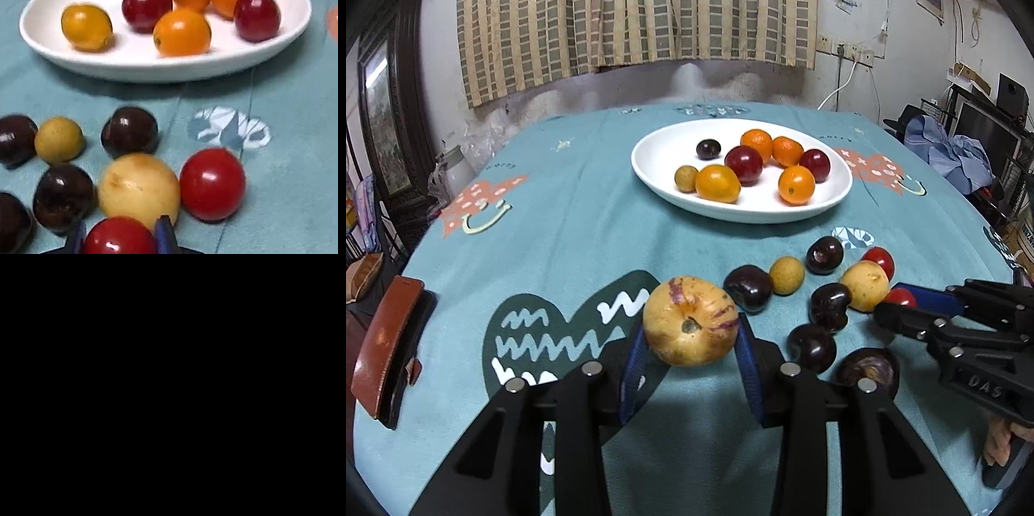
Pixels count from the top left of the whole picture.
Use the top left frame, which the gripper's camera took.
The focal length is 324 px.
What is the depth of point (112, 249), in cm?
10.5
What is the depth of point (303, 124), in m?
0.169
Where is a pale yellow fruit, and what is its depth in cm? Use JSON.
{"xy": [139, 193], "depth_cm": 12.7}
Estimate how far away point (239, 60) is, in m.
0.178
